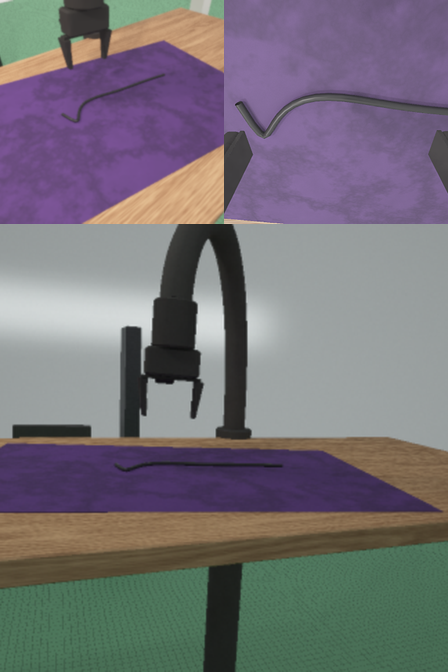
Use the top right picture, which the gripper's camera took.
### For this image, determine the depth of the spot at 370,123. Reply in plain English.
The estimated depth of the spot at 370,123 from the camera is 7.1 inches.

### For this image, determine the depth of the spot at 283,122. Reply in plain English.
The estimated depth of the spot at 283,122 from the camera is 7.2 inches.

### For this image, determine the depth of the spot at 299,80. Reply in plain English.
The estimated depth of the spot at 299,80 from the camera is 6.2 inches.

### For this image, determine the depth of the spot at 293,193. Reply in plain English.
The estimated depth of the spot at 293,193 from the camera is 10.1 inches.

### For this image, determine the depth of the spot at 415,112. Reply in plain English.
The estimated depth of the spot at 415,112 from the camera is 6.7 inches.

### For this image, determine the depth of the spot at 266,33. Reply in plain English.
The estimated depth of the spot at 266,33 from the camera is 5.4 inches.

